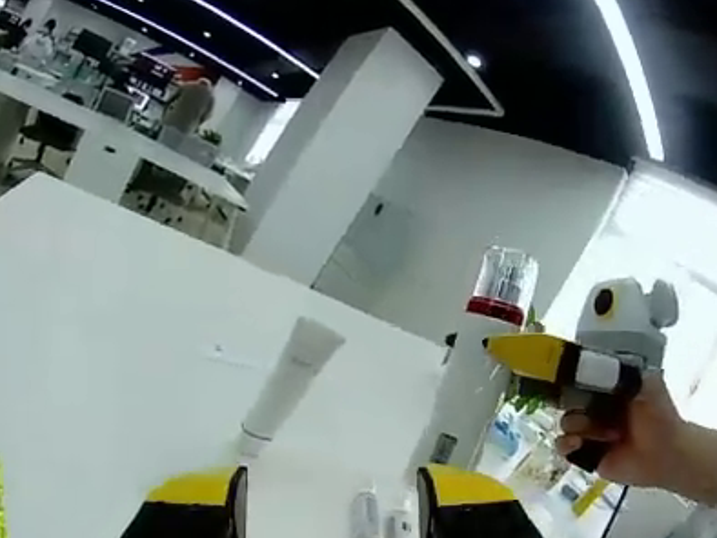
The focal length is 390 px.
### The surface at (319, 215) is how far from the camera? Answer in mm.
I'd say 2928mm.

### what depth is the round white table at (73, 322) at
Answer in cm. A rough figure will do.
The camera is 40cm from the round white table at (73, 322).

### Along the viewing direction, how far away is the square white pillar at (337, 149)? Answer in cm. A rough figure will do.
That's 276cm.

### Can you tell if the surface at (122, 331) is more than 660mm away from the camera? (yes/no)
no

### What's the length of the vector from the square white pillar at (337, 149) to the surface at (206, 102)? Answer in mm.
About 1590mm.

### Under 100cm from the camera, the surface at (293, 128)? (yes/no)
no

